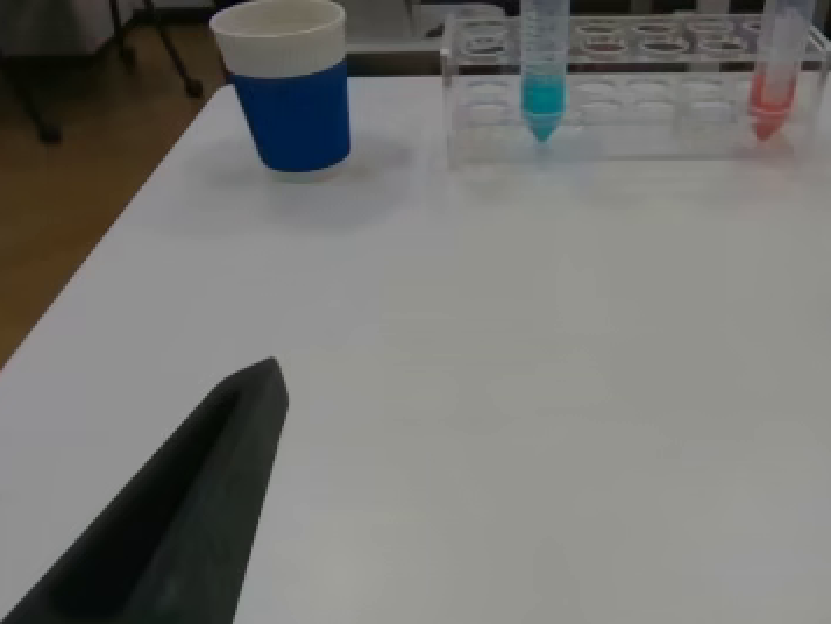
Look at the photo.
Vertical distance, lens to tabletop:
226 millimetres
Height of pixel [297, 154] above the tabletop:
18 millimetres
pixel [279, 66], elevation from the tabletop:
74 millimetres
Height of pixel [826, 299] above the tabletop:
0 millimetres
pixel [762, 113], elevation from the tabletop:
30 millimetres
